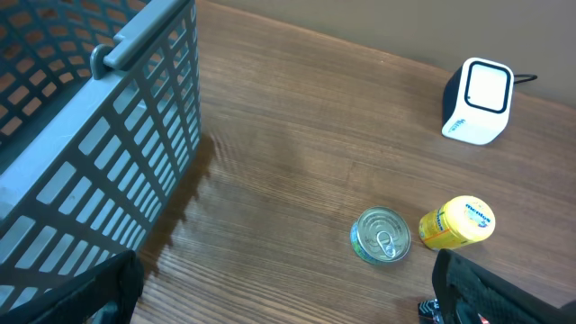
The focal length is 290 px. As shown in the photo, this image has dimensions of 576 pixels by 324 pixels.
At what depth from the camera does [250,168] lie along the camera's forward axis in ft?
1.49

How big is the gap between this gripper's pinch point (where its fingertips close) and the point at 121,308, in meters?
0.05

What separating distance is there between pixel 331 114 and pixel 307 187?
0.491ft

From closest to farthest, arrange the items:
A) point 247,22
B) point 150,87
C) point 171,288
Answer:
point 150,87 < point 171,288 < point 247,22

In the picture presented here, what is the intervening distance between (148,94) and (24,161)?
107 millimetres

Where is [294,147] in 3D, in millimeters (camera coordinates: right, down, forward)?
(11, -26, 479)

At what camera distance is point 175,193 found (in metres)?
0.42

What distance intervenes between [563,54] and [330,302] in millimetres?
609

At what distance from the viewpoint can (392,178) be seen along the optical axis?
0.47 metres

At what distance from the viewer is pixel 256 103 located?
513mm

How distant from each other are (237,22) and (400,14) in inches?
12.76

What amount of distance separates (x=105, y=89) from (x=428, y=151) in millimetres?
485

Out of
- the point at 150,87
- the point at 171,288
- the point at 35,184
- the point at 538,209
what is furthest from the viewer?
the point at 538,209

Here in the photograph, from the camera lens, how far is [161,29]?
187mm

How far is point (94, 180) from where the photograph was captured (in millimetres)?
206

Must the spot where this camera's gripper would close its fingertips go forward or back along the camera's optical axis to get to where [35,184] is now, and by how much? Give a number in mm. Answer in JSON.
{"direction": "forward", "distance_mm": 41}

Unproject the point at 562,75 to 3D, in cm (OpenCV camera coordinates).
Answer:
(53.3, -17.1, 56.3)

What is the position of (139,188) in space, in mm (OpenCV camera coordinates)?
(-144, 25, 283)

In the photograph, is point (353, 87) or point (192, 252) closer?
point (192, 252)

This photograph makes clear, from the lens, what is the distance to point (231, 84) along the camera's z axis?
0.53 meters

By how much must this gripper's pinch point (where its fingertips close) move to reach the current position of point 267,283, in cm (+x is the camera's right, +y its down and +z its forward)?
(-2.6, 12.3, 28.5)

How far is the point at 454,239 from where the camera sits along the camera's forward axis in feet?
1.20

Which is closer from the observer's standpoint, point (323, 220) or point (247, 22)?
point (323, 220)

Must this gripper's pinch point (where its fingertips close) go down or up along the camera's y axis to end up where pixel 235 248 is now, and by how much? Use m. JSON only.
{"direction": "down", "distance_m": 0.083}

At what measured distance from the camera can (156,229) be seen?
0.40m

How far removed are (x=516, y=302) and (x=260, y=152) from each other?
42.0cm

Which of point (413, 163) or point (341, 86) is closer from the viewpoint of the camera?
point (413, 163)
